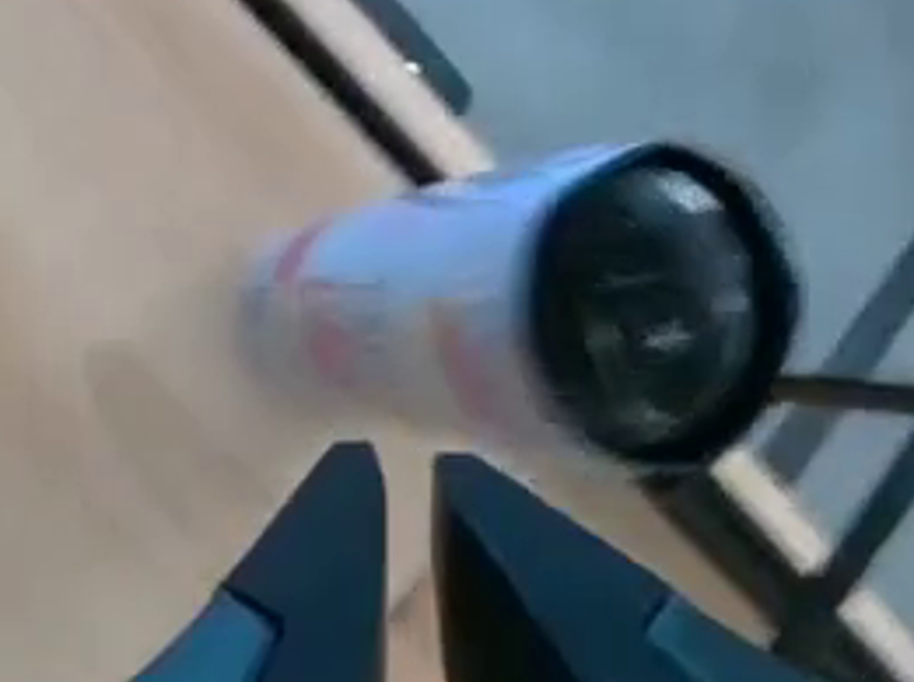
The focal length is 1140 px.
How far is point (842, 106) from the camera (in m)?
1.554
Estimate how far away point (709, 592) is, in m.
0.427
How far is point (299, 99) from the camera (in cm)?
32.9
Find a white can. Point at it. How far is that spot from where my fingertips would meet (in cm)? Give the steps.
Where the fingertips would meet: at (436, 493), depth ≈ 10.9 cm
White can: at (393, 302), depth ≈ 23.3 cm
Forward = object depth − fingertip depth = 23.3 − 10.9 = 12.4 cm
Right of the fingertips ≈ 0.3 cm
Down from the fingertips ≈ -1.8 cm
Distance = √(forward² + right² + down²) = √(12.4² + 0.3² + (-1.8)²) = 12.5 cm
